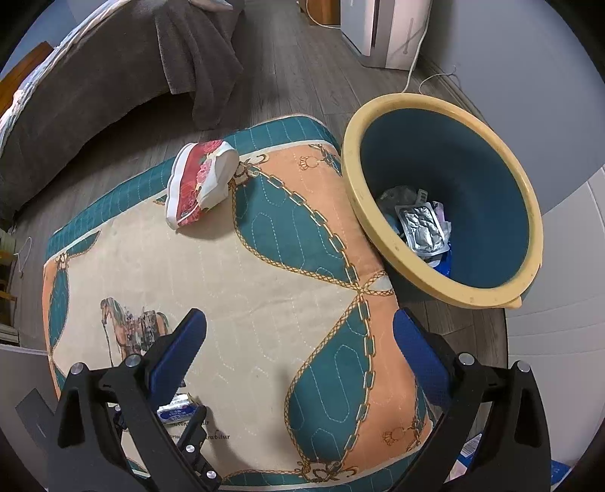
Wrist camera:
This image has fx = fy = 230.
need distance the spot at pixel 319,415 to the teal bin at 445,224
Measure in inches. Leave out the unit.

12.9

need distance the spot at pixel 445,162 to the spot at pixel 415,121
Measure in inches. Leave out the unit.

3.7

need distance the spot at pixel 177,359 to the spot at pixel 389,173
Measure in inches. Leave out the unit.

14.3

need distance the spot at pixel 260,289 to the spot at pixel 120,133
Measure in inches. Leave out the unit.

38.7

